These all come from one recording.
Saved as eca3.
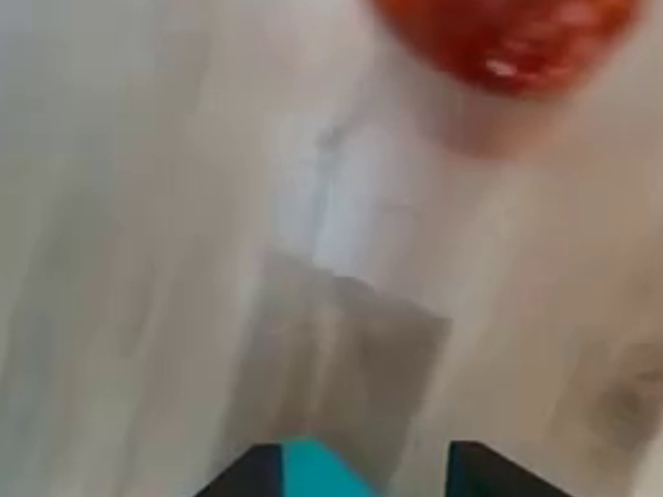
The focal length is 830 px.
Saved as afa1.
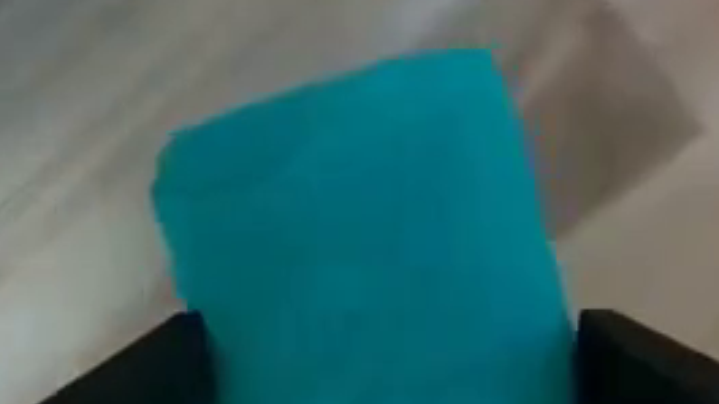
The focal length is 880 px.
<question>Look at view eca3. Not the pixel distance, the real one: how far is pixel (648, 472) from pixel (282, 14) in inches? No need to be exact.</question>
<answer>5</answer>
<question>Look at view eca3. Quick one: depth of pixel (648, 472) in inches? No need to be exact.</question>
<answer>6</answer>
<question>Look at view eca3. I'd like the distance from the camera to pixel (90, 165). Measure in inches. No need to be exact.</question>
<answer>7</answer>
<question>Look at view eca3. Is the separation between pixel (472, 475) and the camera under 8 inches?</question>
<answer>yes</answer>
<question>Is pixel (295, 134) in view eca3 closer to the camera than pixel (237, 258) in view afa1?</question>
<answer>no</answer>
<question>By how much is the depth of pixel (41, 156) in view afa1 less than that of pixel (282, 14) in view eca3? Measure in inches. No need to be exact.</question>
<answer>1</answer>
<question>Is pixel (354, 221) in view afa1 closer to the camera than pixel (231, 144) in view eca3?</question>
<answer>yes</answer>
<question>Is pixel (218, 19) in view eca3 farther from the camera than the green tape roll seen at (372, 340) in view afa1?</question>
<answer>yes</answer>
